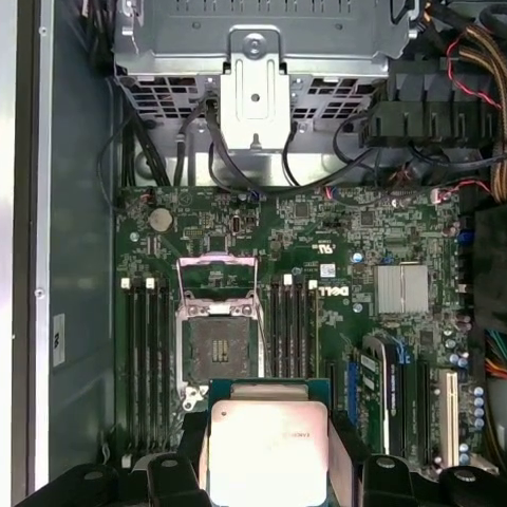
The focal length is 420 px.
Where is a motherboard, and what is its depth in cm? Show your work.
Position in the image: (334, 284)
Edge pixels: (115, 330), (468, 330)
Apparent span = 468 - 115 = 353 px
True span: about 30.8 cm
Depth = focal length * true span / apparent span = 420 * 30.8 / 353 = 36.6 cm
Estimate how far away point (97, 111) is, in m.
0.319
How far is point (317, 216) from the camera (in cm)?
37.0
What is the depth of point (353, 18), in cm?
29.1
